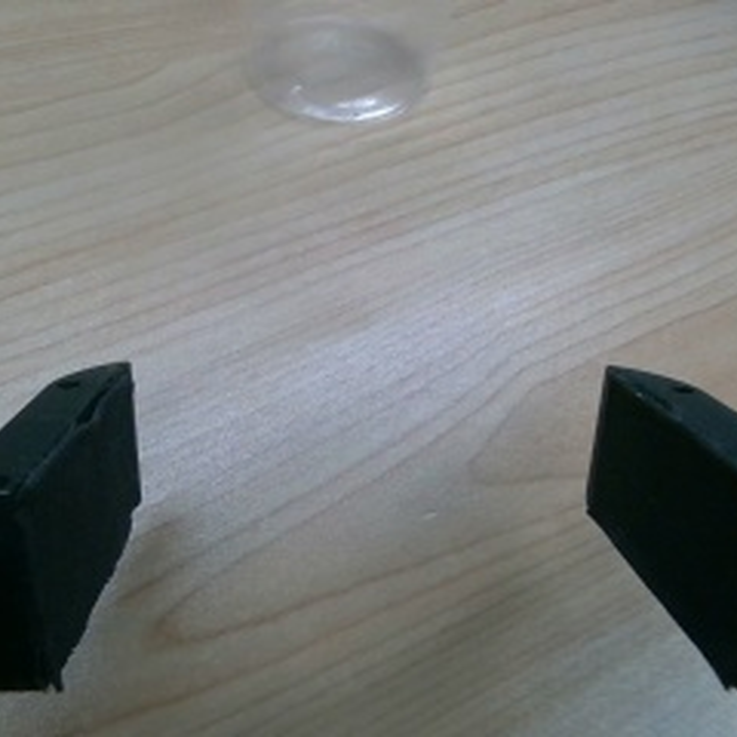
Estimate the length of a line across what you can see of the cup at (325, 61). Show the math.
Real size ~ 5.0 cm
Edge pixels: (247, 61), (428, 61)
Size in the image = 428 - 247 = 181 px
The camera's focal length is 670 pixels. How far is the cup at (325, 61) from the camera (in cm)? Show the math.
Depth = focal length * real size / size in the image = 670 * 5.0 / 181 = 18.5 cm
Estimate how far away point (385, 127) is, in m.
0.168
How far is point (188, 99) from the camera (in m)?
0.168
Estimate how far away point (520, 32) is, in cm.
19.4
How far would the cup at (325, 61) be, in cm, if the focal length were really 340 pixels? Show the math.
Depth = focal length * real size / size in the image = 340 * 5.0 / 181 = 9.4 cm
